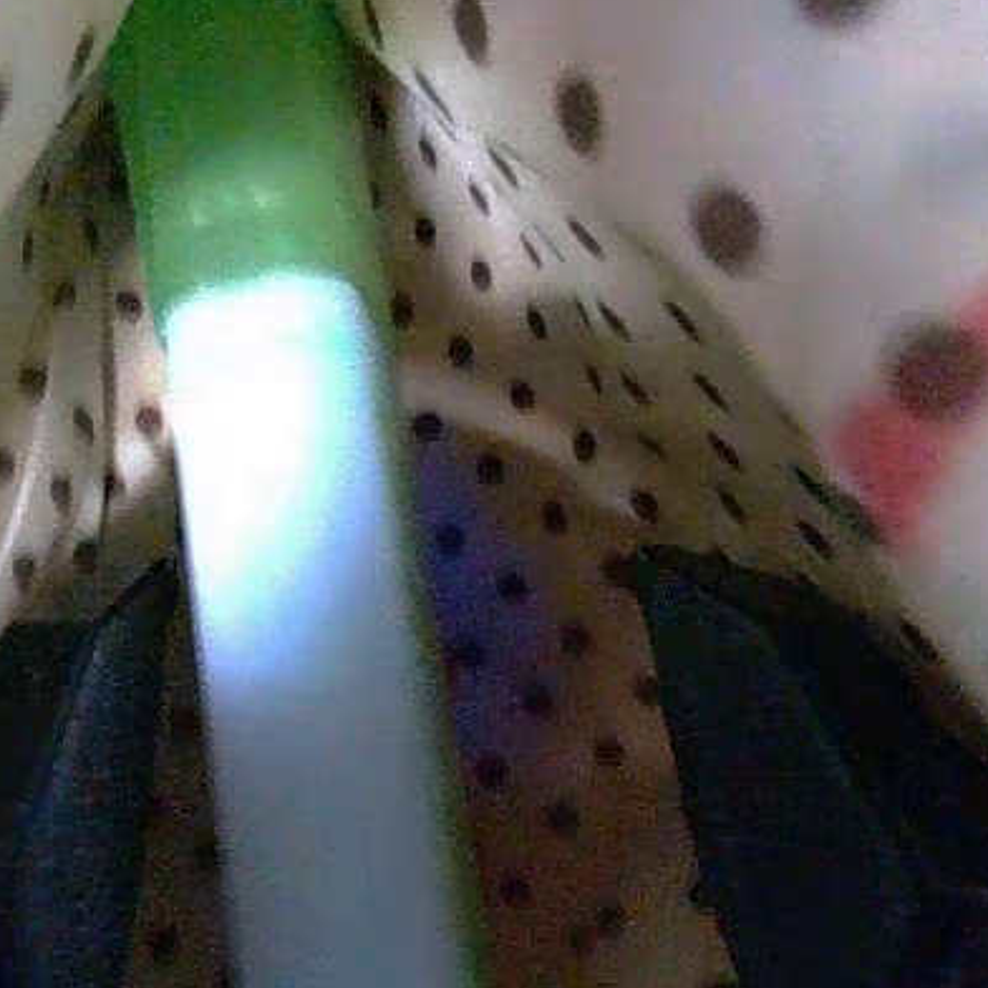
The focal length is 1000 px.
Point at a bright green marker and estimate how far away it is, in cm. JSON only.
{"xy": [230, 102], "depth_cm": 8.8}
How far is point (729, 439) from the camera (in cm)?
8.3
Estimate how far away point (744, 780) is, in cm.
8.0
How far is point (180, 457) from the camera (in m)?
0.089
